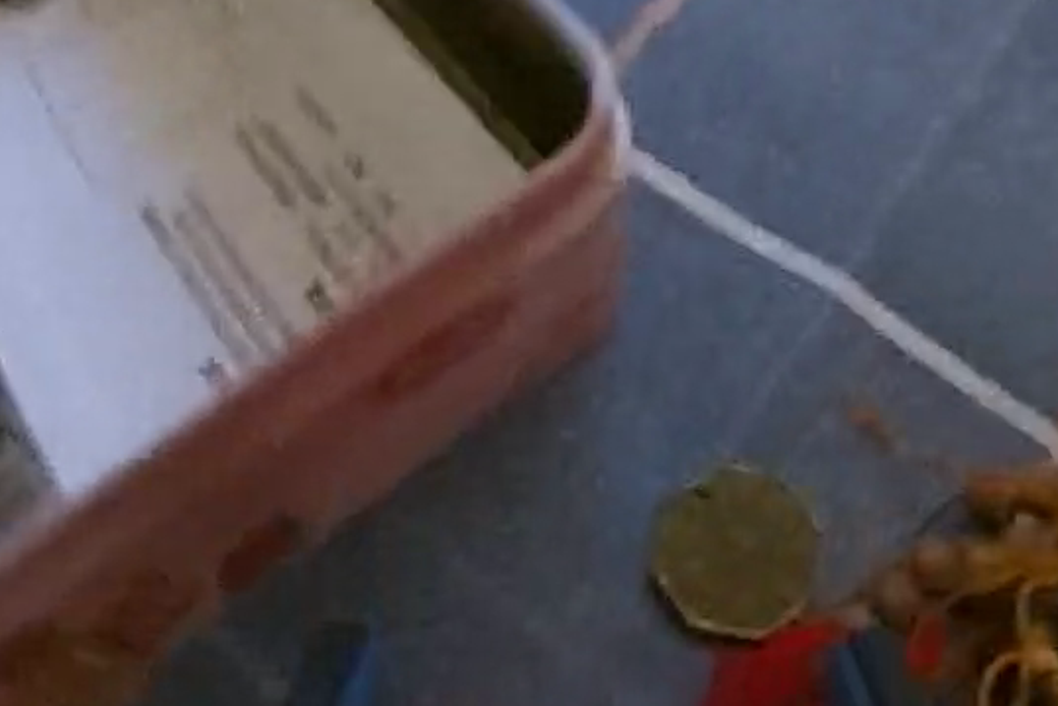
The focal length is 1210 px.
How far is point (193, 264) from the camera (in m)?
0.17
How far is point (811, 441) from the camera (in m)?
0.16
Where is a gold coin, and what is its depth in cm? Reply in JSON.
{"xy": [734, 557], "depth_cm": 15.7}
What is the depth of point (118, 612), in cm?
13.3
